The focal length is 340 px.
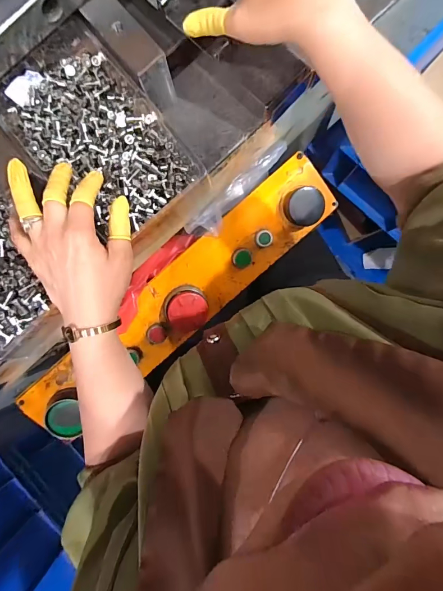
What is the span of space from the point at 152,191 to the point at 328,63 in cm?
19.8

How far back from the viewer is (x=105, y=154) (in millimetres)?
358

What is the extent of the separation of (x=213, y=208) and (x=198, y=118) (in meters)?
0.146

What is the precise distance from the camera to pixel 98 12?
31.4 cm

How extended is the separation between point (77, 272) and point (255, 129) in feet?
0.833

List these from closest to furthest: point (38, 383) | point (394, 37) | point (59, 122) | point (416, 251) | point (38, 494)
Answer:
1. point (416, 251)
2. point (59, 122)
3. point (38, 383)
4. point (38, 494)
5. point (394, 37)

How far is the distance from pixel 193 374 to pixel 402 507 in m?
0.277

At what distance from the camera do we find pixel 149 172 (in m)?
0.351

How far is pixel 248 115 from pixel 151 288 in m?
0.291

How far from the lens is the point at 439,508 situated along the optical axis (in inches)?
2.67

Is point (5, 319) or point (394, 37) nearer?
point (5, 319)

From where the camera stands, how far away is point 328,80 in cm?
30.4

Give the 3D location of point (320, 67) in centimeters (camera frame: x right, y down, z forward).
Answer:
(8.7, -20.2, 29.8)

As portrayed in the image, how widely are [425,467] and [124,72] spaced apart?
39.7 cm

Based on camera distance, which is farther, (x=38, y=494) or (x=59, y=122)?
(x=38, y=494)

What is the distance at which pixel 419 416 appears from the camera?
178 millimetres

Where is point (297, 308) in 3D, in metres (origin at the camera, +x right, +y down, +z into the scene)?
(0.068, 0.011, 0.311)

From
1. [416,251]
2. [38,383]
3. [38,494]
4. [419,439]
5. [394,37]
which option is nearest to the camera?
[419,439]

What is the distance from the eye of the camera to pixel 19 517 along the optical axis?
0.586 metres

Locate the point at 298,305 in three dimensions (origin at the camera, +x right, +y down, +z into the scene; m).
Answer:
(0.069, 0.008, 0.313)

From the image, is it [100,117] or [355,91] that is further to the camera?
[100,117]

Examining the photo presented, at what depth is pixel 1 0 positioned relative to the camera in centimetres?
28.8

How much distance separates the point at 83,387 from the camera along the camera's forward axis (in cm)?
35.4
